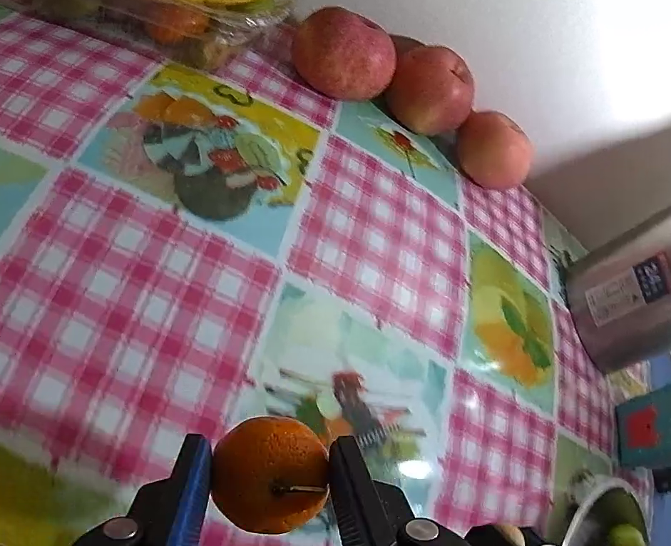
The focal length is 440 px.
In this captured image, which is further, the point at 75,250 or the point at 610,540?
the point at 610,540

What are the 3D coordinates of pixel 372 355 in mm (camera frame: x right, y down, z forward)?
(21, 45, 238)

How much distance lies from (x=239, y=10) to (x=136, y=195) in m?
0.149

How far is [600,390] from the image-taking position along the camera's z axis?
0.381 metres

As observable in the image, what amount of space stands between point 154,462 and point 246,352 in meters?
0.067

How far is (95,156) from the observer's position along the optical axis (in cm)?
19.9

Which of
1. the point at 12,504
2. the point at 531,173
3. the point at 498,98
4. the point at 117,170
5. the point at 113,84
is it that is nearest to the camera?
the point at 12,504

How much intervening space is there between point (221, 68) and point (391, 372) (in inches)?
9.22

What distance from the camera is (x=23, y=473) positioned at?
123 mm

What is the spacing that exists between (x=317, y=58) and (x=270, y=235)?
0.507 ft

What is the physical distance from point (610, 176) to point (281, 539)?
1.589 feet

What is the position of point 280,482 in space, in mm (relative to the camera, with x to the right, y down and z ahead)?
(-14, 57, 110)

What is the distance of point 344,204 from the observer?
0.905 ft

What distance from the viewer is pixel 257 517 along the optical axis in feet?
0.362

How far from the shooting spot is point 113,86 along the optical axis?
0.226 meters

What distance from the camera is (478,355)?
0.286 m

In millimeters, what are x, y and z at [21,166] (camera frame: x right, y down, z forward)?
(-154, -60, 175)

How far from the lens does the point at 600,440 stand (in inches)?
13.69

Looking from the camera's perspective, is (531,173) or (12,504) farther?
(531,173)

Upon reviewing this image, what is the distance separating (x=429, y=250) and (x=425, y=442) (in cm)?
13.0

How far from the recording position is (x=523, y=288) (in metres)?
0.355

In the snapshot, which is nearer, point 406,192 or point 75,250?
point 75,250

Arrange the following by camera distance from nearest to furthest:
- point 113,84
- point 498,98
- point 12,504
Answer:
point 12,504, point 113,84, point 498,98
